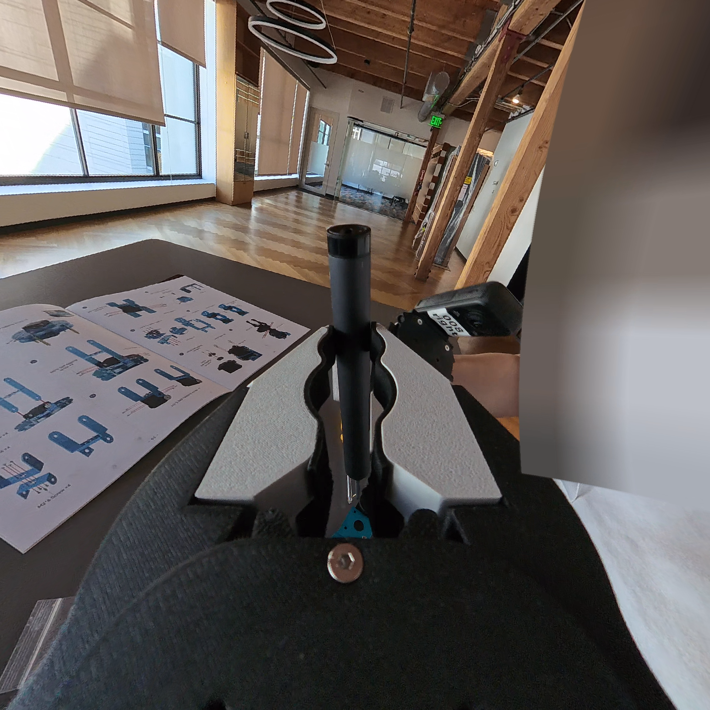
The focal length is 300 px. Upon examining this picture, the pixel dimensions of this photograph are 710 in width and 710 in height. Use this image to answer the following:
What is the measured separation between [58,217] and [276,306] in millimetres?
4011

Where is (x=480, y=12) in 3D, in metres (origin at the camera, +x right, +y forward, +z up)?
(1.719, 4.066, 4.672)

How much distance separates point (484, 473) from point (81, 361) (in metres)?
0.431

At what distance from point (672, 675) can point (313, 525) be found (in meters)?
0.241

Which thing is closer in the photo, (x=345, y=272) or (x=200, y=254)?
(x=345, y=272)

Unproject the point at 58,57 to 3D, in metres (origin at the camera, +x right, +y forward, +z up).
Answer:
(-2.780, 2.798, 2.797)

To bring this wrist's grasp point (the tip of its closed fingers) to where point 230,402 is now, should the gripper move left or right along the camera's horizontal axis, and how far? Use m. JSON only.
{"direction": "left", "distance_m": 0.037}

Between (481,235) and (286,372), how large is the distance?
2703 mm

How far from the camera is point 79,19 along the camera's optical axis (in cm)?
286.2

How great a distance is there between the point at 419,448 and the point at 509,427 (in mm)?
505

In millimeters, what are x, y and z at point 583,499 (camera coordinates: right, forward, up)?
(195, 255, -123)

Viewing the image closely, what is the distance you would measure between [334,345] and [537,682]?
0.109 metres

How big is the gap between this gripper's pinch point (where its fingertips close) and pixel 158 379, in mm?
298

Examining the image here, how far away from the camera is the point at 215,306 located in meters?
0.532

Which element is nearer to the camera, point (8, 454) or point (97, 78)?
point (8, 454)

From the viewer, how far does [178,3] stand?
3.879 m

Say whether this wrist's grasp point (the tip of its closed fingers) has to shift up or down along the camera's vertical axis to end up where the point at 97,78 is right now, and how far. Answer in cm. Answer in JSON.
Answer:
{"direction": "up", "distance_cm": 292.6}

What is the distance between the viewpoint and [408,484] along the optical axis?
0.068 meters

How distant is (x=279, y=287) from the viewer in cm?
66.9

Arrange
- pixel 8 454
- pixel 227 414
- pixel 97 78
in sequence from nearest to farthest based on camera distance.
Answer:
pixel 227 414 < pixel 8 454 < pixel 97 78

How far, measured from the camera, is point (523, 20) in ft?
9.878

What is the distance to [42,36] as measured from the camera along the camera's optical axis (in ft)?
8.654

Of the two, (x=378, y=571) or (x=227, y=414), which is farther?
(x=227, y=414)

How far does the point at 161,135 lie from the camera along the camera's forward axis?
176.11 inches

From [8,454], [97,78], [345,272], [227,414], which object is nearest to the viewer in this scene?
[227,414]

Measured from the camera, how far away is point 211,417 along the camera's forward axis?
0.084 m

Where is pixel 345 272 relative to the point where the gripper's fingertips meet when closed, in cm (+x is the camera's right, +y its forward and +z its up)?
(-0.3, -3.7, 1.8)
